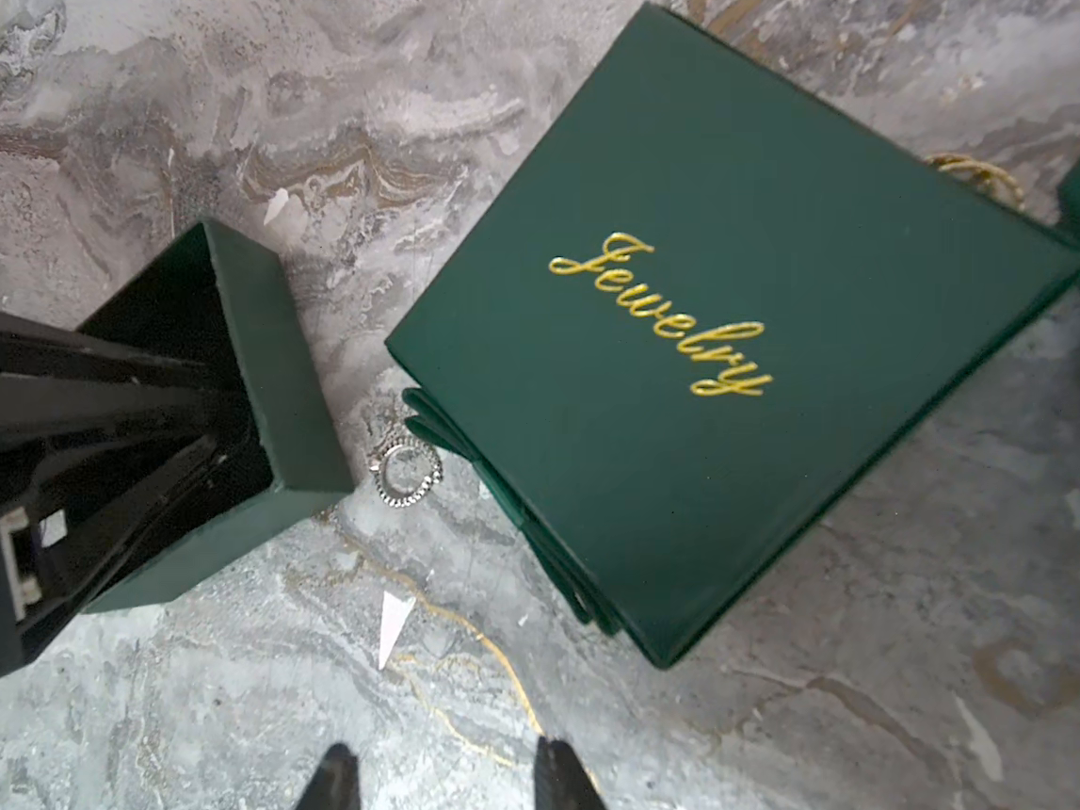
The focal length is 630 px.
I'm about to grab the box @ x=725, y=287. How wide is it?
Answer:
3.2 inches
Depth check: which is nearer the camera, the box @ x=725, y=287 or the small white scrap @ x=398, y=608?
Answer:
the box
